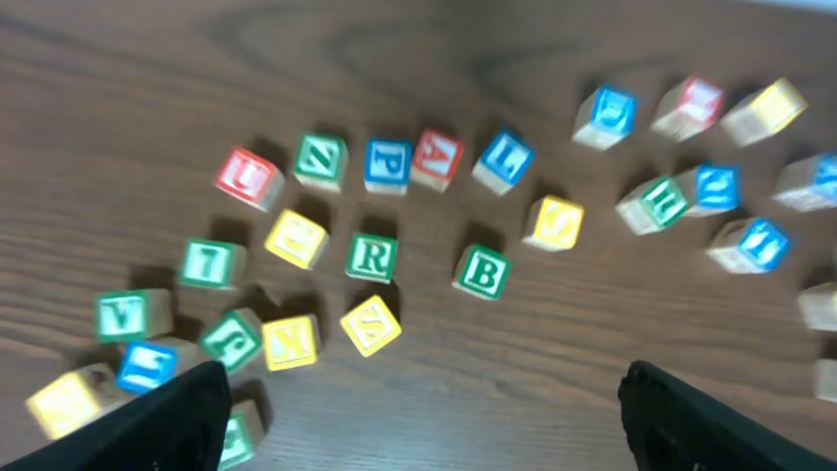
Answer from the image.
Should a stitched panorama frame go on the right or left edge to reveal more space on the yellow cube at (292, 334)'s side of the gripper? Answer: left
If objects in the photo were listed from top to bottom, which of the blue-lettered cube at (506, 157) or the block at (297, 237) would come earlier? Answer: the blue-lettered cube
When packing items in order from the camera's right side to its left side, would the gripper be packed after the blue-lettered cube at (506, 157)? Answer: yes
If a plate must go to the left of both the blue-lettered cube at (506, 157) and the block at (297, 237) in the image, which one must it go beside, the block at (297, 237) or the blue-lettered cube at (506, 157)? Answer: the block
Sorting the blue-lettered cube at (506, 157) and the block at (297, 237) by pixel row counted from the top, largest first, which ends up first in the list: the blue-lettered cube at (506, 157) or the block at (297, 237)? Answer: the block
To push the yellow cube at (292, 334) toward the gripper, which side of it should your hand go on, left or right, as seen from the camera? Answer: left
